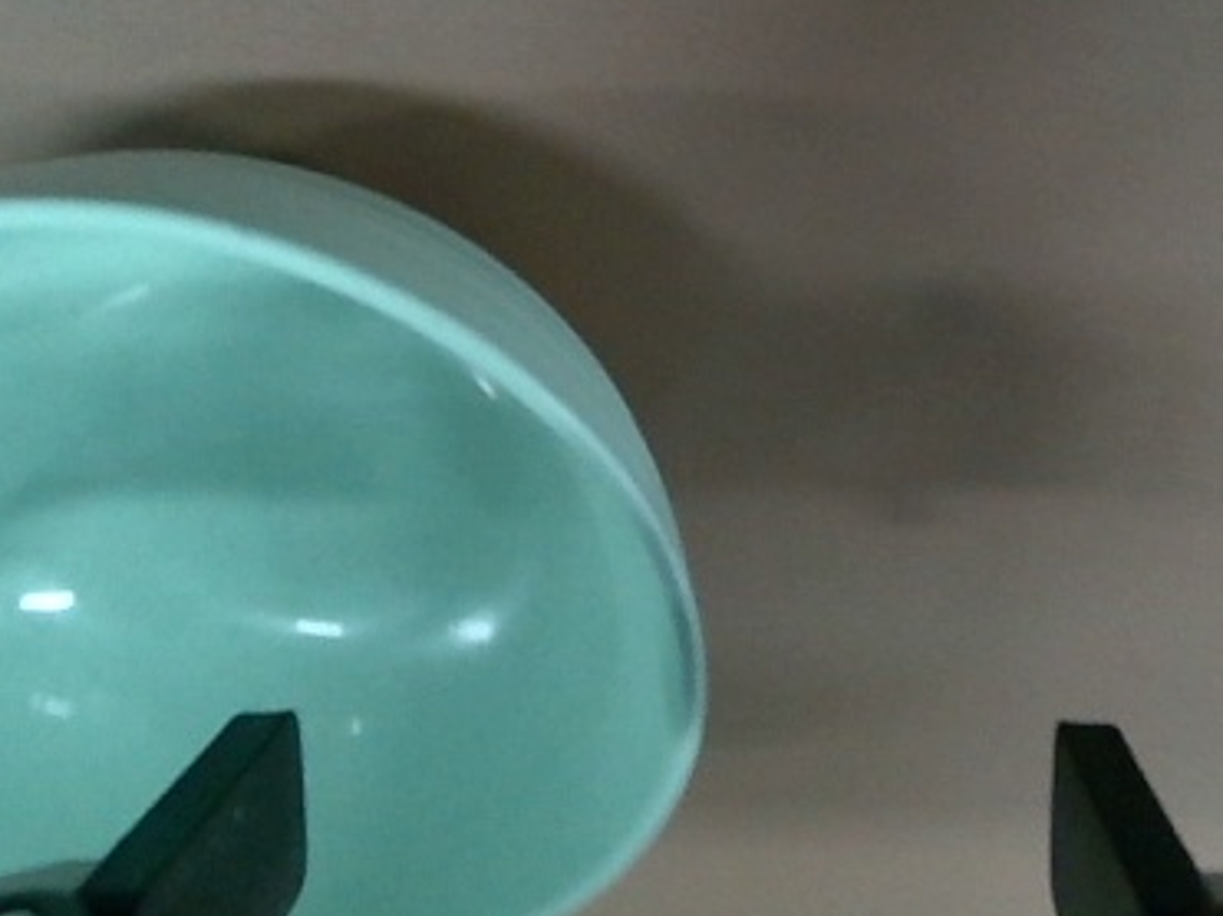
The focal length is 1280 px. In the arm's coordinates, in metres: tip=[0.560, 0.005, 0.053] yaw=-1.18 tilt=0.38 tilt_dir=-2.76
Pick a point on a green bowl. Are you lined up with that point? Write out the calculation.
Green bowl: pixel (110, 453)
Going straight down, the gripper lands at: (691, 711)
Error right in the picture ≈ -0.091 m
Error up in the picture ≈ 0.016 m
Picture right, in the arm's axes = (cos(yaw), sin(yaw)) = (cos(-1.18), sin(-1.18)) = (0.381, -0.925)
Picture up, in the arm's axes = (-sin(yaw), cos(yaw)) = (0.925, 0.381)
Move = error right × picture right + error up × picture up = -0.091 × (0.381, -0.925) + 0.016 × (0.925, 0.381) = (-0.020, 0.090) m
Target = tip + move = (0.560, 0.005) + (-0.020, 0.090) = (0.540, 0.095) m
Length of the move = √((-0.020)² + 0.090²) = 0.092 m
Lined up (within 0.02 m)? 0.092 ≥ 0.02, so no
